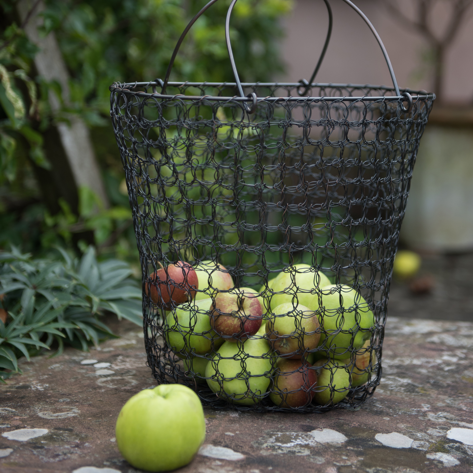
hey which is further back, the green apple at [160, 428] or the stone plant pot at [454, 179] the stone plant pot
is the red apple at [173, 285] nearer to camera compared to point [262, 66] yes
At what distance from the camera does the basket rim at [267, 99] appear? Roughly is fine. 70cm
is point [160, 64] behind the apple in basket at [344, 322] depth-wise yes
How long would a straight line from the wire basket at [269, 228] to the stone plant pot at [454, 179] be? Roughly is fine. 131cm
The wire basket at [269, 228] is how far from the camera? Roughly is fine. 77cm
